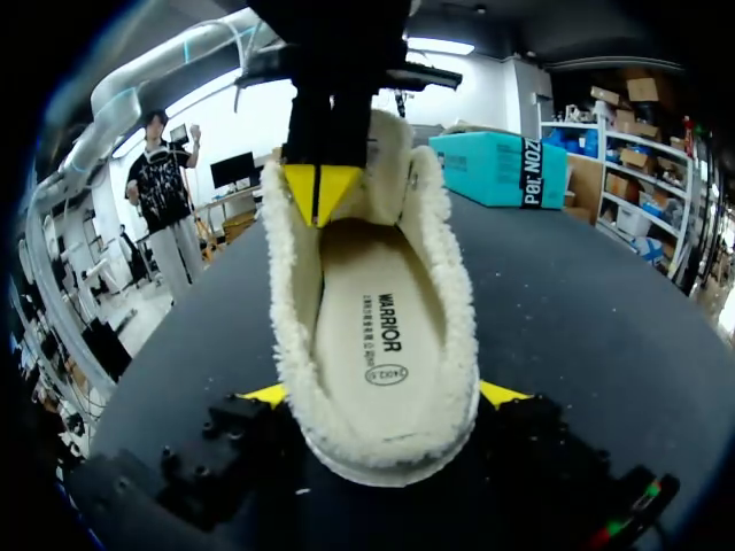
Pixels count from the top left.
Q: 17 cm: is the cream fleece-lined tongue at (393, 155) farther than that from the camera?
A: No.
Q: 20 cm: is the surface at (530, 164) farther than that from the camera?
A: Yes.
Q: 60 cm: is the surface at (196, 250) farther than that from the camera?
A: Yes.
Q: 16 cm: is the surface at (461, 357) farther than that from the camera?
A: No.
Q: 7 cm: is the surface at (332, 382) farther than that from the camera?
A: Yes.
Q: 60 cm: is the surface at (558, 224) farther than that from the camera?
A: No.
